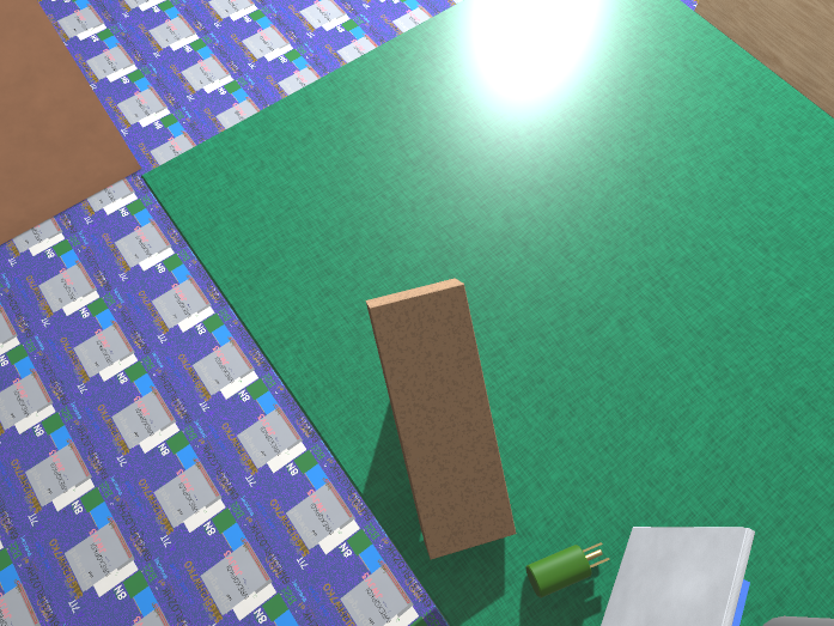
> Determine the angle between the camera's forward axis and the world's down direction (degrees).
24°
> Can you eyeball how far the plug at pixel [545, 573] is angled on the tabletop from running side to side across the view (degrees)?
21°
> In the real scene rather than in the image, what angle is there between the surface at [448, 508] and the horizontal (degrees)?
36°
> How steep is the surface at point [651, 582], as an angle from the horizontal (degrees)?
78°
